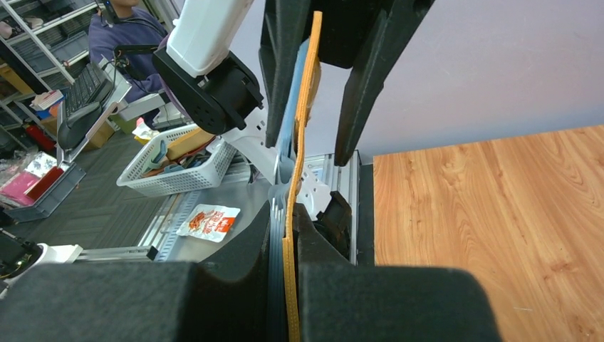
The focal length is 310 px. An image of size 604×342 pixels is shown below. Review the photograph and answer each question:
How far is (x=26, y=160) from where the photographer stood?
3.020 metres

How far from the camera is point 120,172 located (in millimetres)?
3027

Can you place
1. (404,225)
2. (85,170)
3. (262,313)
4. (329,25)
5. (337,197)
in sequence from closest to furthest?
1. (262,313)
2. (329,25)
3. (337,197)
4. (404,225)
5. (85,170)

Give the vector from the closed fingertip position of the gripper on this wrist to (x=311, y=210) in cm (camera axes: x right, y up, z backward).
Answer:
(2.6, -4.6, -33.6)

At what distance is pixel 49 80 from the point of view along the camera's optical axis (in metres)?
3.521

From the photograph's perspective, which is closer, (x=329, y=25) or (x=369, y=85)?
(x=369, y=85)

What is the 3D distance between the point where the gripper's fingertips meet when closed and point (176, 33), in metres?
0.290

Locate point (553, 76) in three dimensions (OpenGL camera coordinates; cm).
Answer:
(51.3, 18.7, -61.2)

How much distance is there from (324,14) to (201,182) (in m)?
0.772

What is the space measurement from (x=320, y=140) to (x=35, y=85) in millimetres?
4173

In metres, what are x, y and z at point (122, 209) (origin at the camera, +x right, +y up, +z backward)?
(-1.460, -0.330, -2.521)

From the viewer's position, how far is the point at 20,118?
12.291 feet

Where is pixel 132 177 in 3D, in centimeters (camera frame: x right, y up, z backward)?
(-51.7, -2.4, -94.2)

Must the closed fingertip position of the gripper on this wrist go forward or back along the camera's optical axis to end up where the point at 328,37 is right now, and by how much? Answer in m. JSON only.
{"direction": "forward", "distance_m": 0.031}

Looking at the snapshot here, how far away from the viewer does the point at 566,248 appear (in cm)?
48.1

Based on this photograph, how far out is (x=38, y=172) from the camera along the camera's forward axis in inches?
117.64

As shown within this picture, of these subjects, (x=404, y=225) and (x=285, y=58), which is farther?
(x=404, y=225)

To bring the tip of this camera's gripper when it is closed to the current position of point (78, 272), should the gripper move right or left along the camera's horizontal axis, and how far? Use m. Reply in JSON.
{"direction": "left", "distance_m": 0.018}

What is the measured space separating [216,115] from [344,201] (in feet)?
0.870

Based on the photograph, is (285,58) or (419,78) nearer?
(285,58)

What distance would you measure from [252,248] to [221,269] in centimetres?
1.8

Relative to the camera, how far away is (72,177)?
314.6cm

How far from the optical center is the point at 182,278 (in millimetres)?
33

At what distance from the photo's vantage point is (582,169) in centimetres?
57.1

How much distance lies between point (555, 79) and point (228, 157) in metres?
0.818

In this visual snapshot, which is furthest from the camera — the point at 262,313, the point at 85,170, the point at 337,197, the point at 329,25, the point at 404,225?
the point at 85,170

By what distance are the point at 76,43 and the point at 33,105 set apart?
88.4 centimetres
